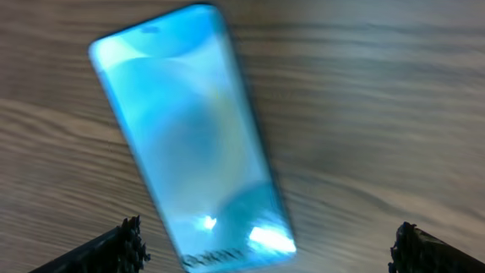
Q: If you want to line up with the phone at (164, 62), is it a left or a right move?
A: left
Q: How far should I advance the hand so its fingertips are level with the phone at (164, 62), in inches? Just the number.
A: 3.2
